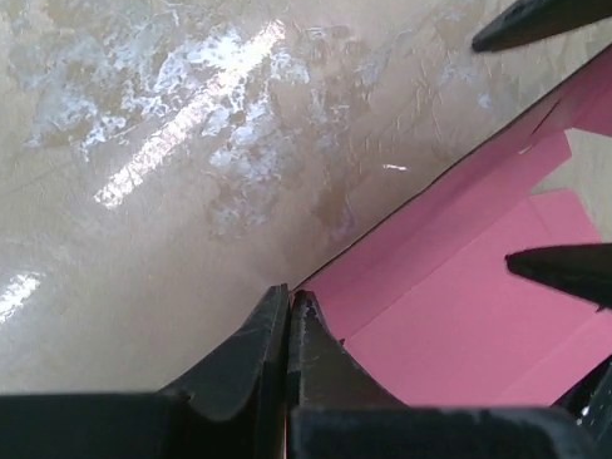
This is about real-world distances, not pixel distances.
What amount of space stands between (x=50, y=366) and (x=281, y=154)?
0.136 meters

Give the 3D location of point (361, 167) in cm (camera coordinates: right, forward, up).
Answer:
(2.8, 24.7, 3.2)

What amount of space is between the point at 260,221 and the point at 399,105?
3.78 inches

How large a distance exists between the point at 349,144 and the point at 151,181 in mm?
97

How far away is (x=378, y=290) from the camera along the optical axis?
232 millimetres

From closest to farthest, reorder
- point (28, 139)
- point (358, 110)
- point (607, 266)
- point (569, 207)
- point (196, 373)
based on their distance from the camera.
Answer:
point (196, 373) → point (607, 266) → point (28, 139) → point (358, 110) → point (569, 207)

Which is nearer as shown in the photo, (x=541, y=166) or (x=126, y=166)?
(x=126, y=166)

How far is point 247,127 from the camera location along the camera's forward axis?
0.758 ft

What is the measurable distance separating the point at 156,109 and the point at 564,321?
0.224m

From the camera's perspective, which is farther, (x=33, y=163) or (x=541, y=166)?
(x=541, y=166)

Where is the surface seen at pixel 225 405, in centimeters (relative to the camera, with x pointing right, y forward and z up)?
(-1.1, 6.6, -2.4)

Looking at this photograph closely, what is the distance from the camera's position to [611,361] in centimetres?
28.9

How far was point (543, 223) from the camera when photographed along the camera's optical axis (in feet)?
0.833

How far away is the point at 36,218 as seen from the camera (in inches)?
8.08

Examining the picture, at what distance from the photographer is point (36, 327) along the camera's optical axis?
0.205m

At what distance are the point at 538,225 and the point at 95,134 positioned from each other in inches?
8.64

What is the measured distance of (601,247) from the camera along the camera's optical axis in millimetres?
138

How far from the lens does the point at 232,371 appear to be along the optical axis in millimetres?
85

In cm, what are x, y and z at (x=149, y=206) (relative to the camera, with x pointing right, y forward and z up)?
(-6.9, 21.8, 1.0)

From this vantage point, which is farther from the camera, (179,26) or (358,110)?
(358,110)

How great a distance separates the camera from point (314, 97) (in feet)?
0.790

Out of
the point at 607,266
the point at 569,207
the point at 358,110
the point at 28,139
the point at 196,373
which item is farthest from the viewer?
the point at 569,207

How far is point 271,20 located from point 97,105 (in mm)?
91
